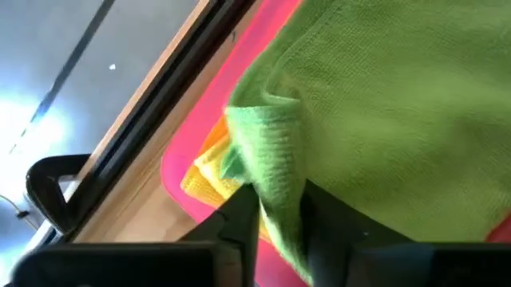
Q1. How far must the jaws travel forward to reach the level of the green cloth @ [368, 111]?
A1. 3.6 cm

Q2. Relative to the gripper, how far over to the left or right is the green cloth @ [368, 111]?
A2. right: 4.7 cm

